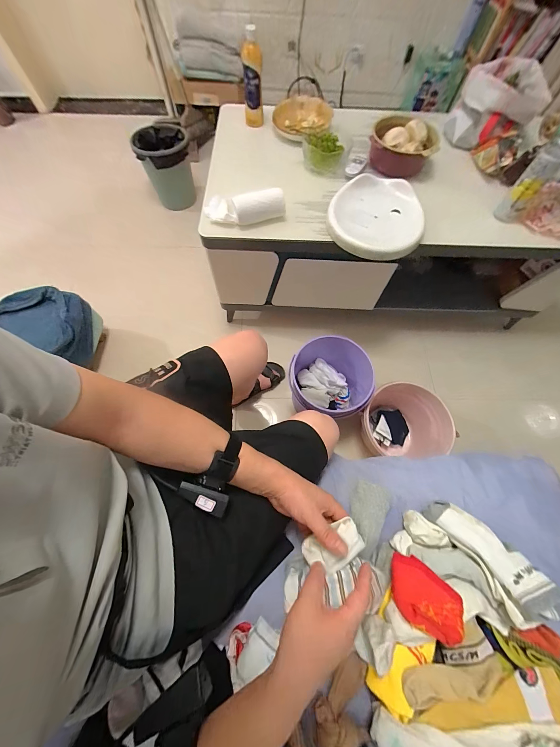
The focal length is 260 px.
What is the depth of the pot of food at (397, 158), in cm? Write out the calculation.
Edge pixels: (369, 147), (438, 147)
True size ≈ 22.0 cm
Apparent size = 438 − 369 = 69 px
Distance = focal length × true size / apparent size = 260 × 22.0 / 69 = 82.9 cm
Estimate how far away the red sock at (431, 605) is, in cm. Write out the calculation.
Edge pixels: (391, 571), (464, 635)
True size ≈ 13.3 cm
Apparent size = √((464 − 391)² + (635 − 571)²) = 97 px
Distance = focal length × true size / apparent size = 260 × 13.3 / 97 = 35.6 cm
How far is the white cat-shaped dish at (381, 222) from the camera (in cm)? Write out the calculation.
Edge pixels: (326, 218), (425, 218)
True size ≈ 27.8 cm
Apparent size = 425 − 326 = 99 px
Distance = focal length × true size / apparent size = 260 × 27.8 / 99 = 73.0 cm
